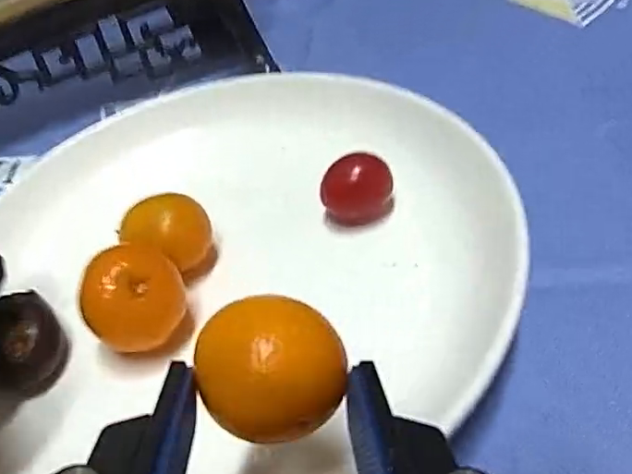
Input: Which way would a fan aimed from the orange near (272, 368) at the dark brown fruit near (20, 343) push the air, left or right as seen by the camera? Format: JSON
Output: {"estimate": "left"}
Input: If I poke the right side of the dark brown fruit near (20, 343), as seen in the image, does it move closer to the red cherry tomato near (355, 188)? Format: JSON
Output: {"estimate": "no"}
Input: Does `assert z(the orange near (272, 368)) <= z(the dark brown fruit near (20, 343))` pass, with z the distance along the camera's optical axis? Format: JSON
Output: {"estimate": "yes"}
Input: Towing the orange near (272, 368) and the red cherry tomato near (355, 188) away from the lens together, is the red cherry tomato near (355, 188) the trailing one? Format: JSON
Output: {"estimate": "no"}
